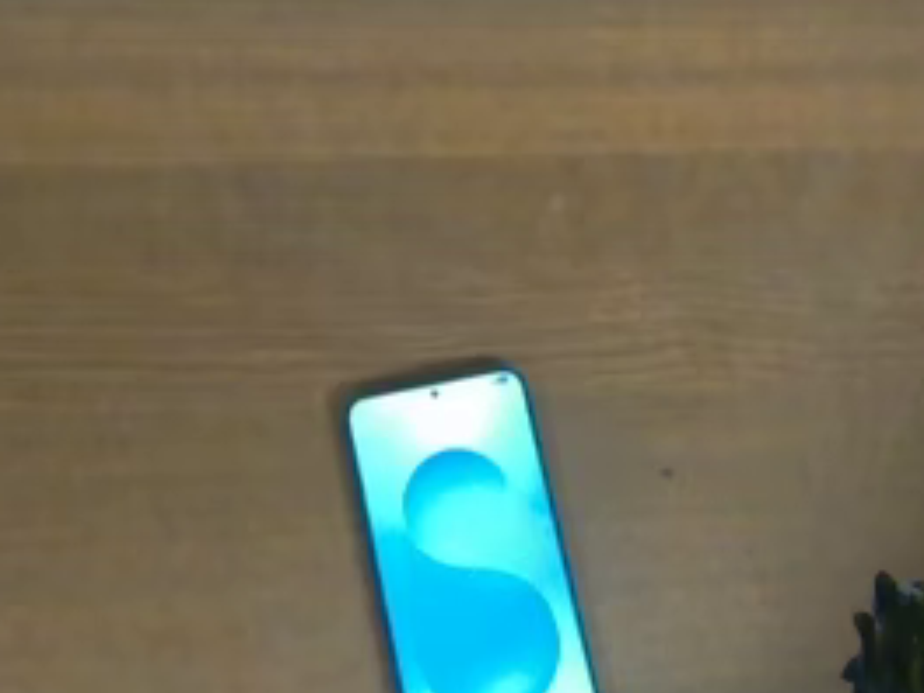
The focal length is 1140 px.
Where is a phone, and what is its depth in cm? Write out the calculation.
Location: (449, 470)
Edge pixels: (383, 606), (564, 567)
Apparent size = √((564 - 383)² + (606 - 567)²) = 185 px
Actual size ≈ 7.3 cm
Distance = focal length × actual size / apparent size = 1140 × 7.3 / 185 = 45.0 cm
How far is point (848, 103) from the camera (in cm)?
52.8
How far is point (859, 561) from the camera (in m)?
0.471
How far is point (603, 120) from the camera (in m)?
0.512
